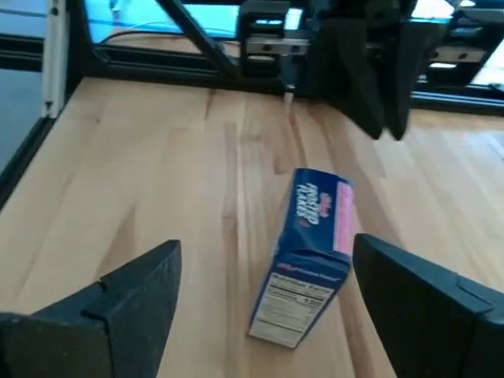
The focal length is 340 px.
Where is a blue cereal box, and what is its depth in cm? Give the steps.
Location: (309, 269)
Edges: (275, 250), (347, 271)
Size in the image = √((347 - 275)² + (271 - 250)²) = 75 px
True size ≈ 4.0 cm
Distance from the camera = focal length · true size / size in the image = 340 · 4.0 / 75 = 18.1 cm
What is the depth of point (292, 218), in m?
0.195
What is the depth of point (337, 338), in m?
0.276
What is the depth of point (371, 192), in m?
0.402
